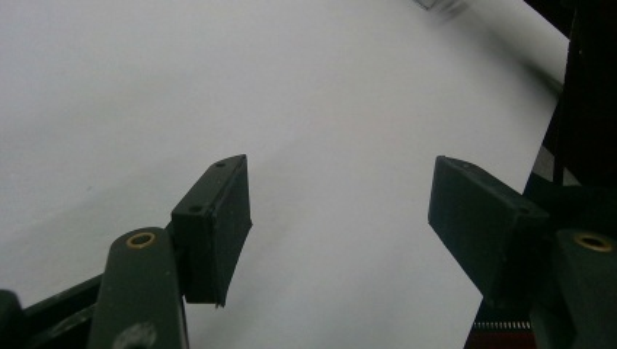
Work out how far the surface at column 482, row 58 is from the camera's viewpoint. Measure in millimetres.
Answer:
Approximately 331 mm.
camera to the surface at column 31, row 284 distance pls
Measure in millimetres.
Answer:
118 mm, roughly.
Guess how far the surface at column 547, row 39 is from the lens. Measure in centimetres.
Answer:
The camera is 41.6 cm from the surface at column 547, row 39.
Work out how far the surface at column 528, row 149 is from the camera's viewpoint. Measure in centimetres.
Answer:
28.8 cm, roughly.
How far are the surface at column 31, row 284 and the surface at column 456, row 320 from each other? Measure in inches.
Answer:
They're about 8.0 in apart.
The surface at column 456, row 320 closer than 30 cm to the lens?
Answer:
yes
